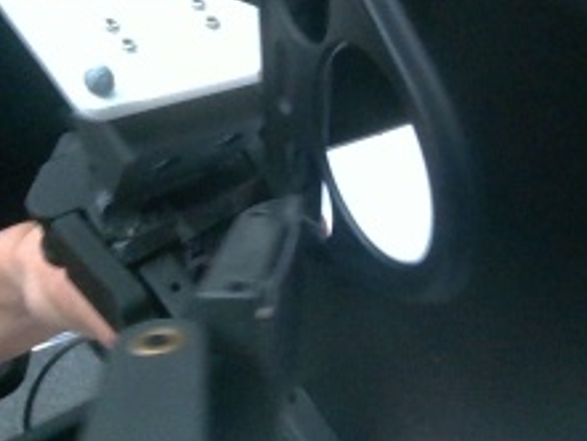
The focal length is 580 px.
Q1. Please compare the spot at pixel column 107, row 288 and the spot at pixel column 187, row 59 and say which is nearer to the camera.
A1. spot at pixel column 187, row 59

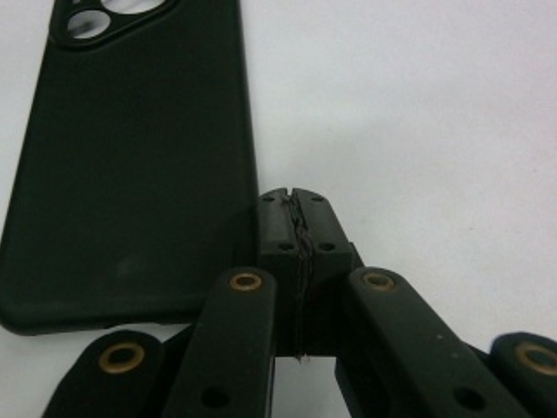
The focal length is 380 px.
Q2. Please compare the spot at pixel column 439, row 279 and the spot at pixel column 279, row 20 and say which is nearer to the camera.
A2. spot at pixel column 439, row 279

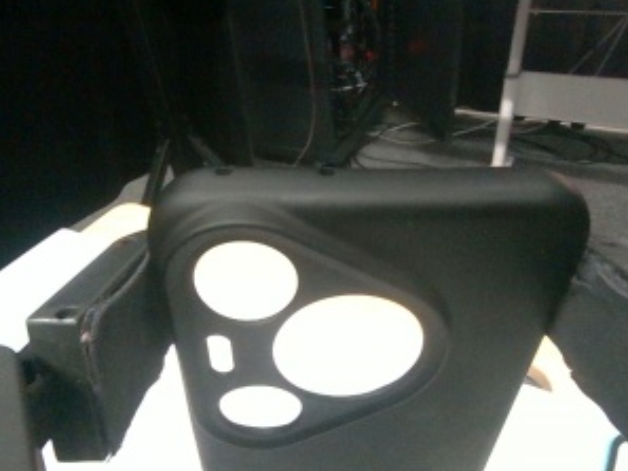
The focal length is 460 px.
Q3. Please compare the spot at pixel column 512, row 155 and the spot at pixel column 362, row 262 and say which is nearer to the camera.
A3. spot at pixel column 362, row 262

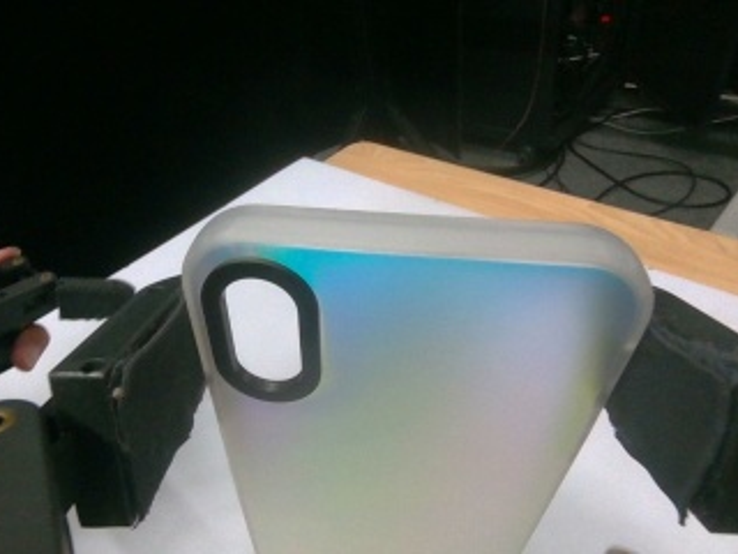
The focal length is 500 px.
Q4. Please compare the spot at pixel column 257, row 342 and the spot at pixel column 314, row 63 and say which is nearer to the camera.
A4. spot at pixel column 257, row 342

